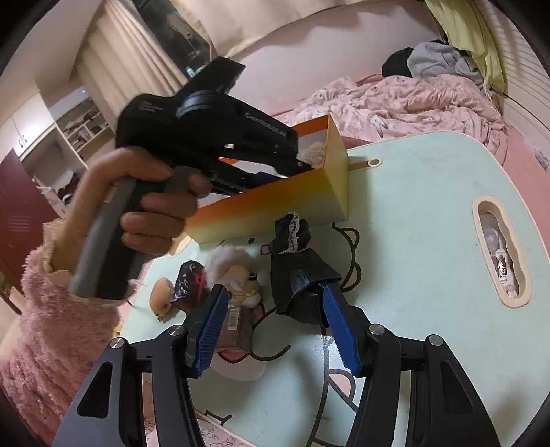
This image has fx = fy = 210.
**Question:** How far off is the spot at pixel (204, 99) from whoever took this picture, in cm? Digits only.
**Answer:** 9.4

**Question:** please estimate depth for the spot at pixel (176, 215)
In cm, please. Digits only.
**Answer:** 12.5

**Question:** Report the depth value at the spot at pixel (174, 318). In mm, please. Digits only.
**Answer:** 249

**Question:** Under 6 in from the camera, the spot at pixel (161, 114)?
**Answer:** yes

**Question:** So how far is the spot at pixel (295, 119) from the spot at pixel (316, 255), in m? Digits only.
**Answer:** 0.630

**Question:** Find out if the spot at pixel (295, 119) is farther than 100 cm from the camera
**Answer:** no

